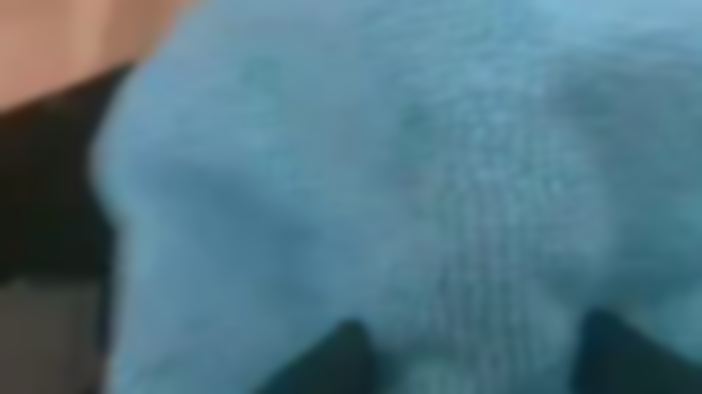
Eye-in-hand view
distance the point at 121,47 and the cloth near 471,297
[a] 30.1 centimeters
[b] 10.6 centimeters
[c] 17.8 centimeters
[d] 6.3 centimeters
[b]
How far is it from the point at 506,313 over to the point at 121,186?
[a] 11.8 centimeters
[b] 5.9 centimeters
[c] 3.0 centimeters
[b]
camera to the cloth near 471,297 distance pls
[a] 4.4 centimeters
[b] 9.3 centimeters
[b]
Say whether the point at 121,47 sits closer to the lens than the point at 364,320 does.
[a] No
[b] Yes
[a]
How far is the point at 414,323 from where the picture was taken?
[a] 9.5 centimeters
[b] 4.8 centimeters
[a]
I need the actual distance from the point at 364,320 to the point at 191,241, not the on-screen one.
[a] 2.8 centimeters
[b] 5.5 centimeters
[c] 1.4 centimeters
[a]
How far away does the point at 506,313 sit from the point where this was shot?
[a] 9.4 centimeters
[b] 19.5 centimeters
[a]
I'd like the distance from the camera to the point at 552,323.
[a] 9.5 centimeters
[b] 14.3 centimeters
[a]
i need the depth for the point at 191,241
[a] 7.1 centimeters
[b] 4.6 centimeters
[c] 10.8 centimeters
[c]
